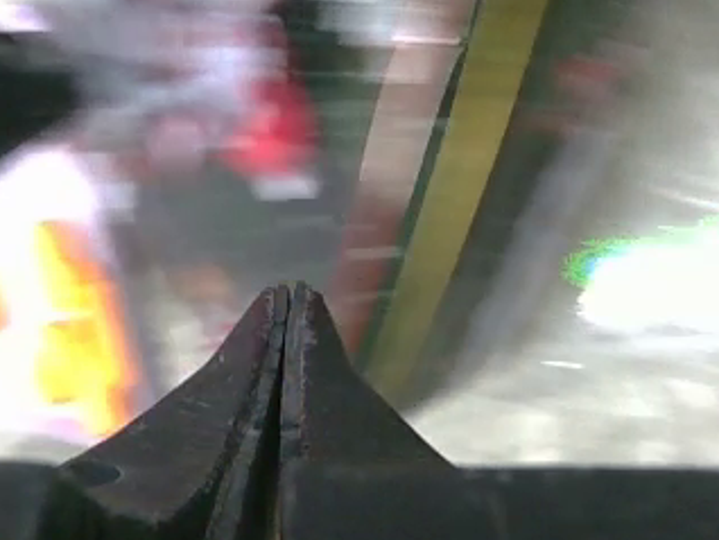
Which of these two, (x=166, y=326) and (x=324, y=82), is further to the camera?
(x=166, y=326)

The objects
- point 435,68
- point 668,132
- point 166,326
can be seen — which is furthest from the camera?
point 166,326

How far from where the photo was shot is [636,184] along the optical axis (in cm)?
21.5

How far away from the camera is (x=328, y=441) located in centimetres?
8.6

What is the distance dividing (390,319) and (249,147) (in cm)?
5.1

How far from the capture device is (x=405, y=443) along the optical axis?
0.284 ft

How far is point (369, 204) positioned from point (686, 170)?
77 millimetres

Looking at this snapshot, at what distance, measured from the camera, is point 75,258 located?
1.357 ft

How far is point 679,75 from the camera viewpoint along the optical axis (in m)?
0.199

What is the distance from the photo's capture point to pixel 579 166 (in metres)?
0.223

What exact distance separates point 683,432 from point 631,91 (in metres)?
0.086

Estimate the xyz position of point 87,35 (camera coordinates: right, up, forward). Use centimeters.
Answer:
(-7.6, 6.6, 24.2)

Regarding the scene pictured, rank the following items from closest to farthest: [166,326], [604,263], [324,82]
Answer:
[324,82] < [604,263] < [166,326]

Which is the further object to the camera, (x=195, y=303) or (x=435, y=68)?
(x=195, y=303)

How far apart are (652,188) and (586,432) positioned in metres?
0.074

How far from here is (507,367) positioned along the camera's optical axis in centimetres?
26.1

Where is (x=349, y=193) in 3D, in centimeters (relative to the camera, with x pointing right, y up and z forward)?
(-0.2, 1.6, 18.4)

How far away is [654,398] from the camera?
230 mm

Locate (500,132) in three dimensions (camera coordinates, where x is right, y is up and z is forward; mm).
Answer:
(28, 27, 174)

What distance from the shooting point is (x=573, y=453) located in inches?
10.00

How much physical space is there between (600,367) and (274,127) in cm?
10.9

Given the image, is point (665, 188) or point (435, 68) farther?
point (665, 188)

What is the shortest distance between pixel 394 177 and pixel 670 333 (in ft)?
0.297
